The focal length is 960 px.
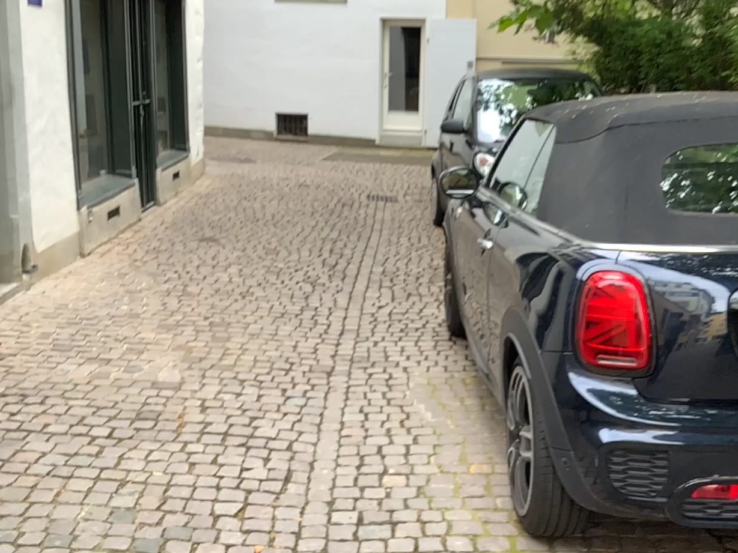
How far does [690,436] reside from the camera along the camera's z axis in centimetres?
261

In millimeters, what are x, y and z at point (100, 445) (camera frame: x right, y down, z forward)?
(-1027, 647, 3725)

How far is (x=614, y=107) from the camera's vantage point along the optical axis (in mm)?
3127

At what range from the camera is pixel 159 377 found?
4.57m

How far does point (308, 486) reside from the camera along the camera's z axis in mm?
3483

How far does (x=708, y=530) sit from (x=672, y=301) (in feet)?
2.84

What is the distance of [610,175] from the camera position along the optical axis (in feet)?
10.4

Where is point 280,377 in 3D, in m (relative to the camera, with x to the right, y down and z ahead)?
(-0.42, 0.49, 4.65)

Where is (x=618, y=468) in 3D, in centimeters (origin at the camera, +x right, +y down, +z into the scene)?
(70, 54, 269)

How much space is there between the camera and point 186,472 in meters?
3.53

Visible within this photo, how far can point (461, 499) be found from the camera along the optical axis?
3.38 m

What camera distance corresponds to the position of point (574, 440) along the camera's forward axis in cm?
282

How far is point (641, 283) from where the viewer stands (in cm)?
267
